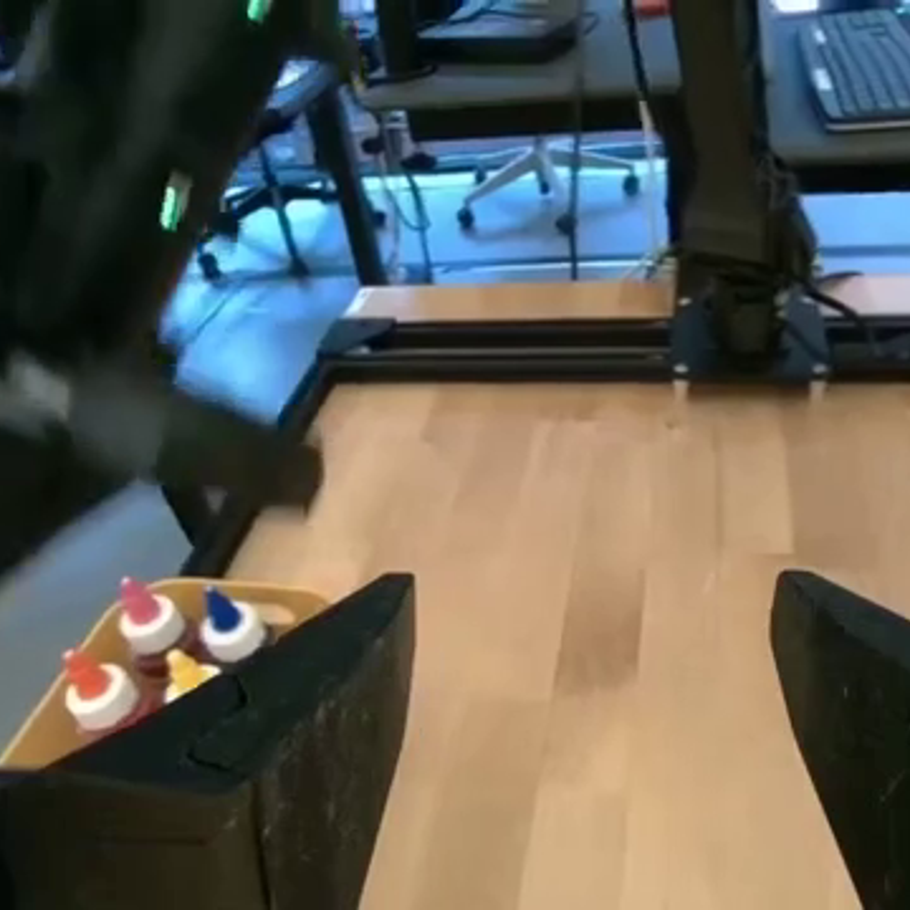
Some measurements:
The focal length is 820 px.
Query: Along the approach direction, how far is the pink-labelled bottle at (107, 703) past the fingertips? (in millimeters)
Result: 219 millimeters
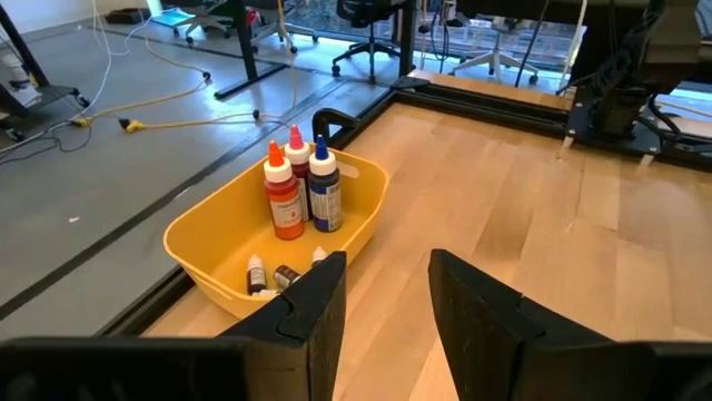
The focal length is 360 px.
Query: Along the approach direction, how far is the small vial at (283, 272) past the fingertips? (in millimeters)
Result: 221 millimeters
